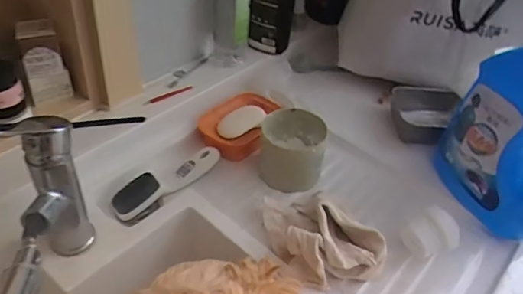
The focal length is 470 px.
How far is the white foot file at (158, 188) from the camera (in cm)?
67.6
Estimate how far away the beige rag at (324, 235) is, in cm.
58.8
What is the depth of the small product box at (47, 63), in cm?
63.7
